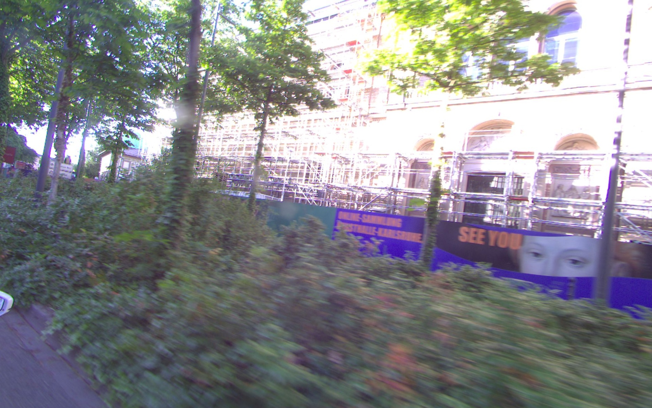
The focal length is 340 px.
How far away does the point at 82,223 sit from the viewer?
569 cm

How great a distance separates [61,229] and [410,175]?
1901 cm

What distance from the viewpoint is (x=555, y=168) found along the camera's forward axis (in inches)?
673

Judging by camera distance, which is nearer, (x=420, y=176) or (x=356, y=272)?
(x=356, y=272)

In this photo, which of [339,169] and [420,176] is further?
[339,169]

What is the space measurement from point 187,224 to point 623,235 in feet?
57.0

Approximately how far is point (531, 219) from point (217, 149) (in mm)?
30139

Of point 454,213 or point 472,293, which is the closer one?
point 472,293

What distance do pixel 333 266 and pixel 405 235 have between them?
4161mm

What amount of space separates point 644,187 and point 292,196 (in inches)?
860

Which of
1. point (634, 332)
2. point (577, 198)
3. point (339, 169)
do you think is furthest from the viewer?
point (339, 169)

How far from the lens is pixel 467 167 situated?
19.7 meters

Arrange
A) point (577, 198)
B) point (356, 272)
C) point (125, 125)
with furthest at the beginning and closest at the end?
point (125, 125)
point (577, 198)
point (356, 272)

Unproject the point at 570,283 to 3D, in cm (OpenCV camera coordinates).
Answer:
(504, 140, 694)

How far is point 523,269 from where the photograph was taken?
294 inches

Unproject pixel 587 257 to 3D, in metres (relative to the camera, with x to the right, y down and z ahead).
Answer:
(5.31, 0.87, 6.84)

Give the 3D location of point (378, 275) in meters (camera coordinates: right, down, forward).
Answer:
(1.03, 1.21, 6.71)

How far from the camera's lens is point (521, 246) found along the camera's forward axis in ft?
24.7

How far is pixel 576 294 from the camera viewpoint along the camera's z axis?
22.4 feet

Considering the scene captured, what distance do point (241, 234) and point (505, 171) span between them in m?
16.4

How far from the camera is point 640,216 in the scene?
13154 millimetres

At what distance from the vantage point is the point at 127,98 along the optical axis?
26.2 ft

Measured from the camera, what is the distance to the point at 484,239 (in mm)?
8004
